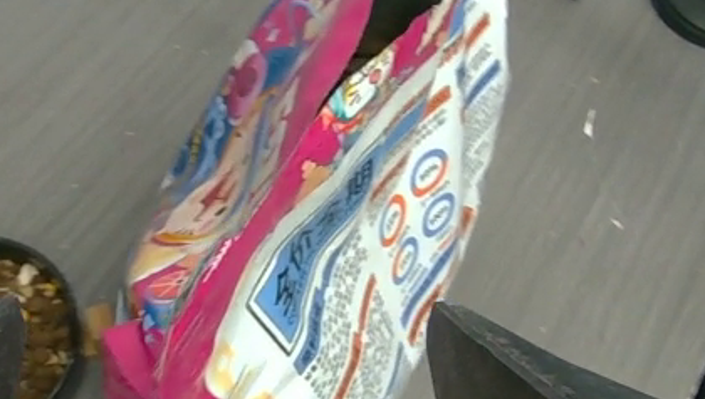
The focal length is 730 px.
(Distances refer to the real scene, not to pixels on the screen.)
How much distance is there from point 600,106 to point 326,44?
1.498 ft

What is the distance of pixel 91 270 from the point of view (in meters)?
0.481

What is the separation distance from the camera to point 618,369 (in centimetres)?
53.5

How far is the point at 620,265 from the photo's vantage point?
22.57 inches

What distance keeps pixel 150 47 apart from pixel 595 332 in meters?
0.399

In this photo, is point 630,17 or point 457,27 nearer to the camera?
point 457,27

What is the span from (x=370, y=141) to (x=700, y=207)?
0.456 meters

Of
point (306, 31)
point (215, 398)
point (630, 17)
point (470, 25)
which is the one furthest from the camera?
point (630, 17)

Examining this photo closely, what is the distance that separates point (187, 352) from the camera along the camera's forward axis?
199 millimetres

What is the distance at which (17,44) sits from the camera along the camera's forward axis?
54.8cm

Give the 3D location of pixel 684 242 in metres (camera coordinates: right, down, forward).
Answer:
(0.247, 0.033, 0.595)

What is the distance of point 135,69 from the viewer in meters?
0.560

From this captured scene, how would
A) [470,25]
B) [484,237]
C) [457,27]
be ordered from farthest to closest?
[484,237]
[470,25]
[457,27]

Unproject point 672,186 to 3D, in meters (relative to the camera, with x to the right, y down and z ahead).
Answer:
(0.247, -0.009, 0.616)

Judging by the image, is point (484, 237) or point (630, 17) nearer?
point (484, 237)

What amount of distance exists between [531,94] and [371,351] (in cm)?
36.3

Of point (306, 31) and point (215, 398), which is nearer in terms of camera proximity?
point (215, 398)

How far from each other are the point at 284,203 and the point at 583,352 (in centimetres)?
38.3

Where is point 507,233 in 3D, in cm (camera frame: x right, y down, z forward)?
(11.2, 2.6, 56.5)

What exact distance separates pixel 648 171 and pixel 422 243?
321 mm

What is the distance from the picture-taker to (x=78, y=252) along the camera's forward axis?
48.5 cm

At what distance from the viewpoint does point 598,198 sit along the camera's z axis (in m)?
0.596

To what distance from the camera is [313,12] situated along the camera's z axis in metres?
0.295
